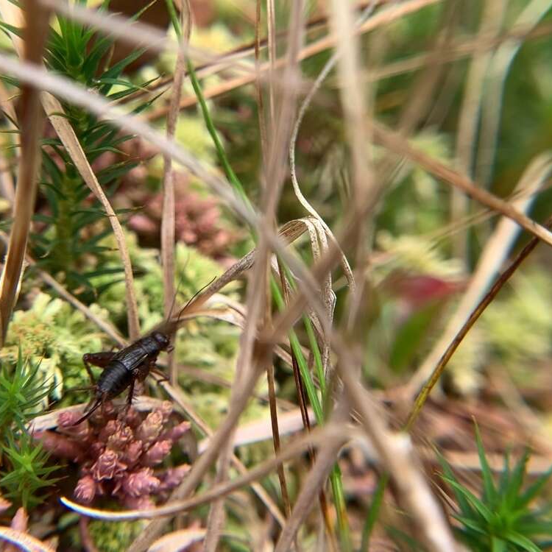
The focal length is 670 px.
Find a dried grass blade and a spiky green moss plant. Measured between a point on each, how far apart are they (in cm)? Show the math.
Dried grass blade: pixel (486, 265), depth ~ 9.3 cm
Spiky green moss plant: pixel (15, 431), depth ~ 6.3 cm
Difference across the image ~ 5.9 cm
Depth difference = 9.3 - 6.3 = 3.0 cm
Total distance = sqrt(difference across the image**2 + depth difference**2) = sqrt(5.9**2 + 3.0**2) = 6.6 cm
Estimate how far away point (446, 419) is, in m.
0.088
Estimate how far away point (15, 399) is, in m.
0.061
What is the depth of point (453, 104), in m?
0.110
